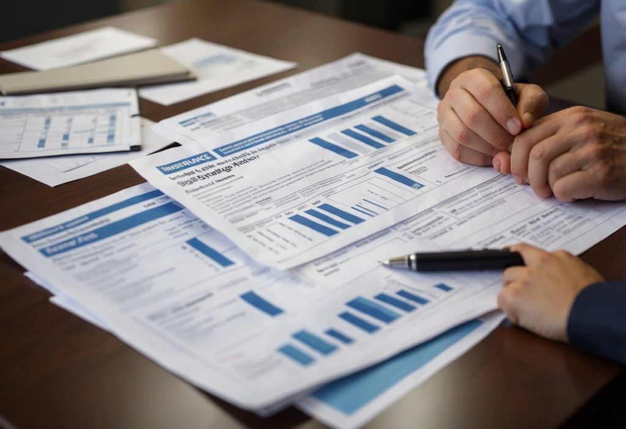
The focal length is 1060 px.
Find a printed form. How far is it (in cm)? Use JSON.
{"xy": [316, 173], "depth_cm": 89.9}
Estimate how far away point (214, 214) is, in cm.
82.7
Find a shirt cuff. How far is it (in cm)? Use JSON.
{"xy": [465, 50], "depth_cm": 109.1}
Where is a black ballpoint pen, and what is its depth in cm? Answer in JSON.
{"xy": [456, 261], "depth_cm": 77.0}
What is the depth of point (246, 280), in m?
0.766
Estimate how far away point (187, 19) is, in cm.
136.0
